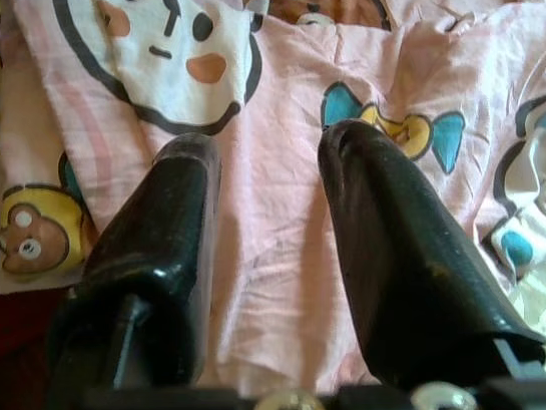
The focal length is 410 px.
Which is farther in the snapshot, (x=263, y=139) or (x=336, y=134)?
(x=263, y=139)

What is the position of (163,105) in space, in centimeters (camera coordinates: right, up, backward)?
(-7.8, 7.0, -28.1)

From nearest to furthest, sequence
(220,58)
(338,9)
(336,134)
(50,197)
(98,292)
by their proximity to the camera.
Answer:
(98,292) < (336,134) < (50,197) < (220,58) < (338,9)

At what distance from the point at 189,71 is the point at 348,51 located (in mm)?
161

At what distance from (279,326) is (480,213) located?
0.190 meters

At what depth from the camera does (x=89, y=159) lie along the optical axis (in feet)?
0.857

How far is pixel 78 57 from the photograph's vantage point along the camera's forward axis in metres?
0.266

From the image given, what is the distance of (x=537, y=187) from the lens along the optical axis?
350mm

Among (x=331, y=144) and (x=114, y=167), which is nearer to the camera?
(x=331, y=144)

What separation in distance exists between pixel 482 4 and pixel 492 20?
126 mm

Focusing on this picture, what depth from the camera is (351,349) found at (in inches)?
10.95

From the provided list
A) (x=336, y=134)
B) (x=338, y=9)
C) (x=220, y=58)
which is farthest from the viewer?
(x=338, y=9)

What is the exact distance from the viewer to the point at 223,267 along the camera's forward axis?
0.277 m

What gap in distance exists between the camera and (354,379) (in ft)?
0.895

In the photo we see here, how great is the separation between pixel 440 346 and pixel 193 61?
0.904 feet

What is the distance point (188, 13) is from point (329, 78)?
0.127 meters

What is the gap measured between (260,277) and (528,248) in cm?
21.9

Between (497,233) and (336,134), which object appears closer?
(336,134)

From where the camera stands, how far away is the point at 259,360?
28.1 centimetres

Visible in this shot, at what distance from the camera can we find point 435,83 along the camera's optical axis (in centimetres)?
34.3

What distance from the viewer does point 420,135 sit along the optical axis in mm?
322

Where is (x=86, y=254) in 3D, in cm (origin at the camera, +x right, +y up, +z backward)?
(-12.8, -3.4, -27.1)

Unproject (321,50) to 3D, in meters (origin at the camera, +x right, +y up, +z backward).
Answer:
(0.043, 0.141, -0.366)
